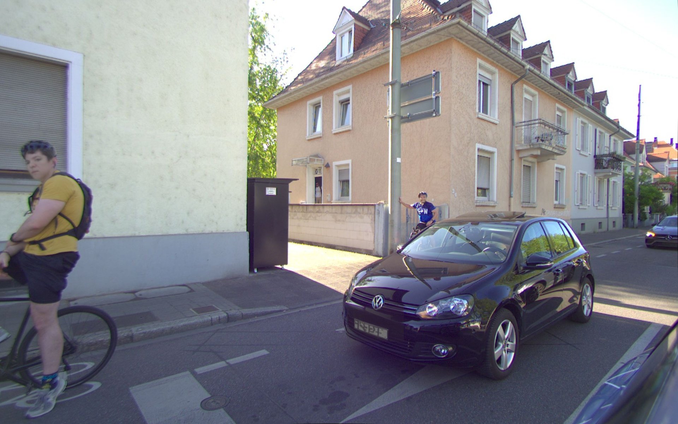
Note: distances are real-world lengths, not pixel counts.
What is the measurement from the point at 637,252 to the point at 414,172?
868 cm

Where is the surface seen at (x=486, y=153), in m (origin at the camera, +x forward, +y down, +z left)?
(13.99, -2.11, -6.06)

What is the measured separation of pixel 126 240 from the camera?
5784 mm

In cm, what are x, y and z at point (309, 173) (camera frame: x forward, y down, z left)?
(1859, -175, 132)

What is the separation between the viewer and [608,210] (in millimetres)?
25289

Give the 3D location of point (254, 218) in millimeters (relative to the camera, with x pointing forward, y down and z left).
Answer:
(7379, 221, 1679)

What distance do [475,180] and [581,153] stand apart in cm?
1280

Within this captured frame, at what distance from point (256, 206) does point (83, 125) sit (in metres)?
3.23

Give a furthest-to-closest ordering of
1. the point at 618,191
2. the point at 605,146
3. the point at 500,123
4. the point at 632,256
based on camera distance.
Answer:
the point at 618,191
the point at 605,146
the point at 500,123
the point at 632,256

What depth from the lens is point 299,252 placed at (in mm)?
10423

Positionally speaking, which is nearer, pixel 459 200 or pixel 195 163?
pixel 195 163

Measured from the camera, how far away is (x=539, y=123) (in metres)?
16.9

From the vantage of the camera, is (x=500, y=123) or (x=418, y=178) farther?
(x=500, y=123)

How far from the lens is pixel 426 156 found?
12.9m

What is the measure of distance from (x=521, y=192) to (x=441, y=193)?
18.8 ft

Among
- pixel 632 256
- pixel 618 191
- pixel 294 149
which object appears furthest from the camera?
pixel 618 191

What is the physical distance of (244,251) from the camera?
23.4ft

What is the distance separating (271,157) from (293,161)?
11.3 metres

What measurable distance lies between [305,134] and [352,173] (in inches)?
170

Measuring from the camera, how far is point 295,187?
768 inches

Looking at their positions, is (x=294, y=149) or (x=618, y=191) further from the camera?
(x=618, y=191)

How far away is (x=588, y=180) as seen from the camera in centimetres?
2232

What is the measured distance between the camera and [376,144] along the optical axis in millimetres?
14748
